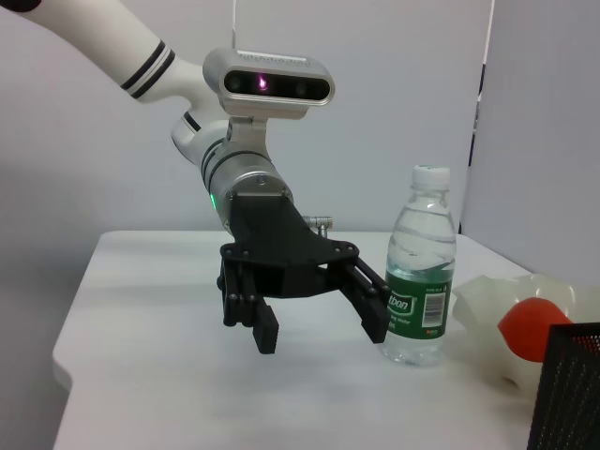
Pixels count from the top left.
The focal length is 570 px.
nearer of the pen holder located at <567, 394> and the plate located at <483, 305>: pen holder
the bottle located at <419, 282> longest dimension (centimeters): 17.9
depth reading for the bottle located at <419, 282> (centimeters): 49.4
